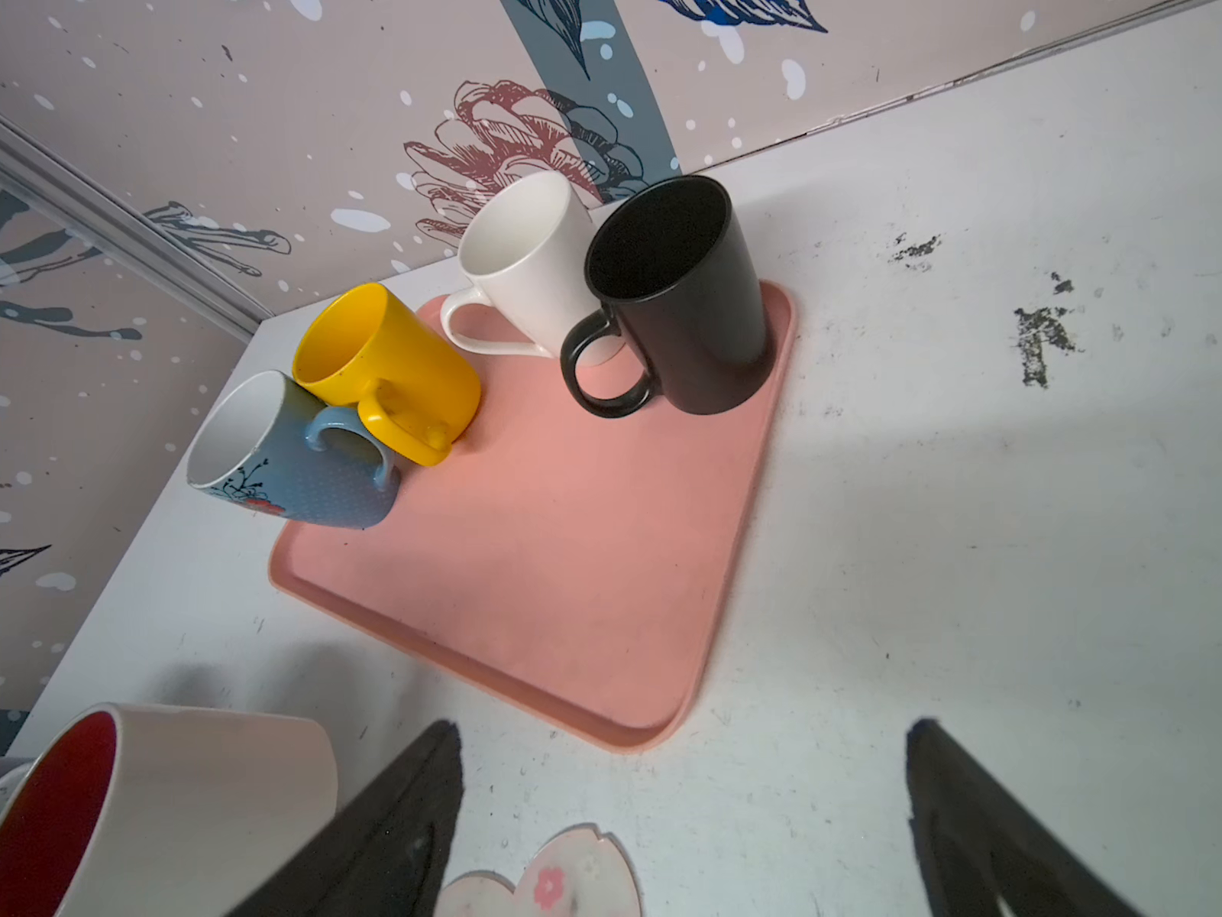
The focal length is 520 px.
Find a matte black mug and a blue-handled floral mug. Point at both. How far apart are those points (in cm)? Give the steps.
Matte black mug: pixel (667, 262), depth ~ 30.2 cm
Blue-handled floral mug: pixel (286, 456), depth ~ 31.7 cm
Difference across the image ~ 25.9 cm
Depth difference = 31.7 - 30.2 = 1.5 cm
Total distance = sqrt(difference across the image**2 + depth difference**2) = sqrt(25.9**2 + 1.5**2) = 25.9 cm
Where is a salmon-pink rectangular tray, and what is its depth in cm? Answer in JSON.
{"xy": [541, 571], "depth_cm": 31.3}
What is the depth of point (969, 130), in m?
0.344
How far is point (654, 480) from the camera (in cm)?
31.1
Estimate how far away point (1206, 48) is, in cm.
30.1
